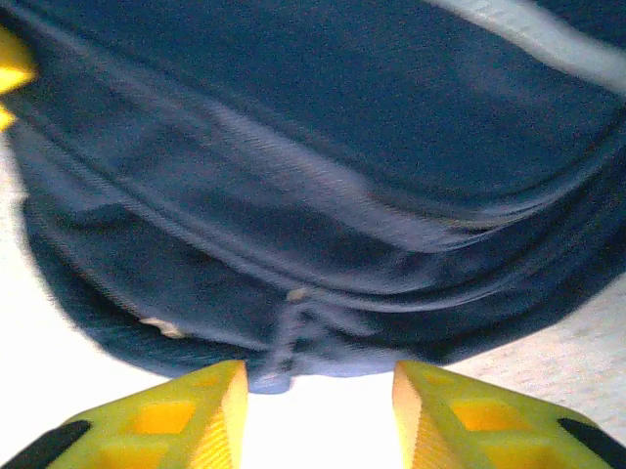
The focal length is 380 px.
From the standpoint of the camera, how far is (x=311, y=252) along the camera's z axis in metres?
0.122

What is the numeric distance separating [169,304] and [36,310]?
5.40 inches

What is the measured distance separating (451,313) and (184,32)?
0.418ft

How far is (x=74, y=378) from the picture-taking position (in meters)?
0.218

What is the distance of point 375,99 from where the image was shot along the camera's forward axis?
10.6cm

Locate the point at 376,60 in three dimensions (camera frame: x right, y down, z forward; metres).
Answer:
(0.018, -0.051, 0.109)

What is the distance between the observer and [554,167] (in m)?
0.102

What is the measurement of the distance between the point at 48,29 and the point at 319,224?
0.109m

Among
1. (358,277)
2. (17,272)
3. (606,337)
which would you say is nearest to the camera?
(358,277)

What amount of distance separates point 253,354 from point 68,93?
11.6cm

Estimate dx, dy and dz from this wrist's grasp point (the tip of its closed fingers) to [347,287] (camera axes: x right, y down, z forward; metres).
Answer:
(0.009, -0.019, 0.030)

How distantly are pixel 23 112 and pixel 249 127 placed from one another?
9.3 cm

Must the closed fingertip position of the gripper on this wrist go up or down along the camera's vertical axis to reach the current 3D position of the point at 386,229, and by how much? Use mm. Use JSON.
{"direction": "up", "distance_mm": 37}

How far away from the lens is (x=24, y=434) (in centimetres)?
21.9

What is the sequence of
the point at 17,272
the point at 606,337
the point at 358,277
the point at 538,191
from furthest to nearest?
the point at 17,272 > the point at 606,337 > the point at 358,277 > the point at 538,191

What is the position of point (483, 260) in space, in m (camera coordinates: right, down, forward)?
(0.054, 0.007, 0.121)

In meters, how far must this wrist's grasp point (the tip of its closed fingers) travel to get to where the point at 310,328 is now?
0.045

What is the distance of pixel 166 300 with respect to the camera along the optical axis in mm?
149

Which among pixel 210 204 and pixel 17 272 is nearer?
pixel 210 204

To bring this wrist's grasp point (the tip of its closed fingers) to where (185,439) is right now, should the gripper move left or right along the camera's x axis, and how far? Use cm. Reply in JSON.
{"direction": "left", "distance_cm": 2.1}

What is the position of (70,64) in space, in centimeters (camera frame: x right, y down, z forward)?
(-8.3, -5.9, 12.8)

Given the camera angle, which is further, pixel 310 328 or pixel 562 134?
pixel 310 328

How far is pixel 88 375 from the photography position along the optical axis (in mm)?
217

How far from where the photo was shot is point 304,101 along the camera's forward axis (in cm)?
10.6

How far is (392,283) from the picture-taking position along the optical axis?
0.121 meters

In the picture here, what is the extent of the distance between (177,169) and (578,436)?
0.120 meters

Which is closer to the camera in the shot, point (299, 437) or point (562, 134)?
point (562, 134)
